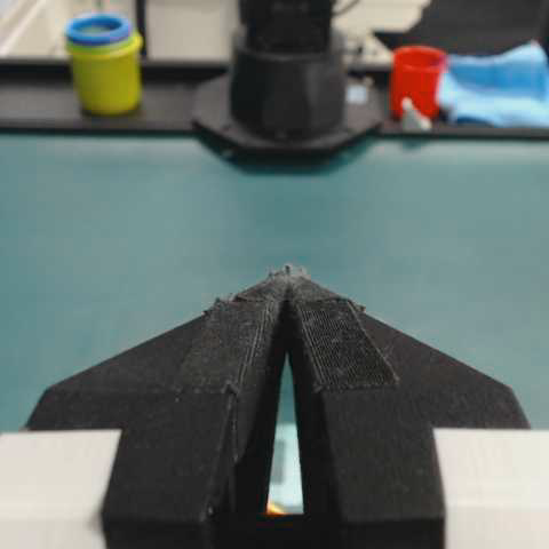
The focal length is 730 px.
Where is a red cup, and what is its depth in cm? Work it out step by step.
Position in the image: (419, 77)
Opposite edges: (390, 81), (438, 83)
Apparent span = sqrt((438 - 390)^2 + (83 - 81)^2) = 48 px
Real span ≈ 5.6 cm
Distance from the camera = focal length * real span / apparent span = 730 * 5.6 / 48 = 85.2 cm
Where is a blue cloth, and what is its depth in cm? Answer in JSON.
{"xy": [507, 86], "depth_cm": 90.3}
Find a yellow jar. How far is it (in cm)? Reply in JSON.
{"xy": [105, 63], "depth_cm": 82.0}
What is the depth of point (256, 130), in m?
0.793
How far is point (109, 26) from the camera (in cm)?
87.3
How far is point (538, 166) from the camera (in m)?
0.817
